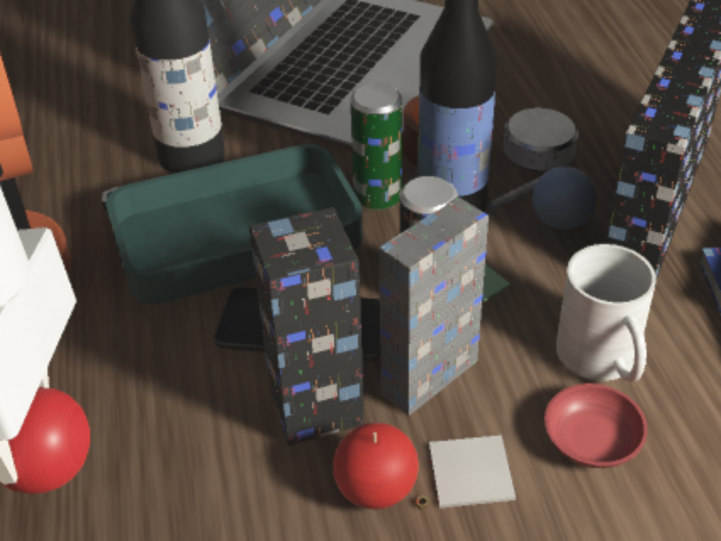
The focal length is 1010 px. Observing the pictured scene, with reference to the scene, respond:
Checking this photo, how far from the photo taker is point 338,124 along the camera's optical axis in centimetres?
119.7

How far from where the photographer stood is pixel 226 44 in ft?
4.099

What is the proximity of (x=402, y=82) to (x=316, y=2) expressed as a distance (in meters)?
0.217

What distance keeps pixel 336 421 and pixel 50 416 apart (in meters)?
0.336

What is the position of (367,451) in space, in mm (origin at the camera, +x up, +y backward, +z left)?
(-141, -794, -6)

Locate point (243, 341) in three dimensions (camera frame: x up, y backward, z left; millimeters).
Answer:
(-66, -954, 108)

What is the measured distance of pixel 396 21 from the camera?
136.9 centimetres

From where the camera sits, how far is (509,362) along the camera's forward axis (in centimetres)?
93.7

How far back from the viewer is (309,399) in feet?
2.767

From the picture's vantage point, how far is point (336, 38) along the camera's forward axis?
1.341m

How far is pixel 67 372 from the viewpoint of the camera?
0.945 metres

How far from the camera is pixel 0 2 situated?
1447mm

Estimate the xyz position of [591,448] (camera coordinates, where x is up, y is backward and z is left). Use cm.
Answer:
(-15.2, -85.9, -19.7)

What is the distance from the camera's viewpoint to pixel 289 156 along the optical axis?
112.2cm
